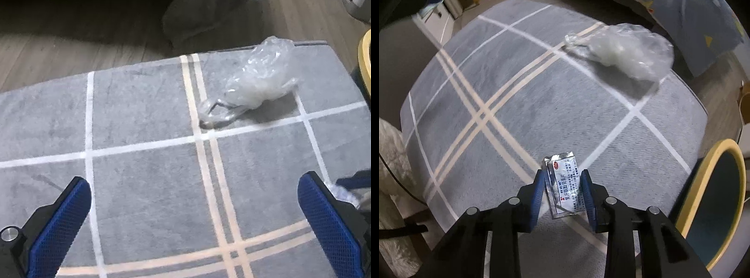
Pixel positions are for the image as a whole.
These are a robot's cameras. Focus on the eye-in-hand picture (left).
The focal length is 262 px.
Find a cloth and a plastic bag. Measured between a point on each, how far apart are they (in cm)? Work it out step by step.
Cloth: pixel (152, 186), depth ≈ 24.1 cm
Plastic bag: pixel (259, 79), depth ≈ 26.8 cm
Offset across the image ≈ 15.1 cm
Depth offset = 26.8 − 24.1 = 2.7 cm
Distance = √(offset across the image² + depth offset²) = √(15.1² + 2.7²) = 15.3 cm
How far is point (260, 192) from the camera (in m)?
0.246
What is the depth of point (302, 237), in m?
0.221
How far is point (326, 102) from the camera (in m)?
0.306
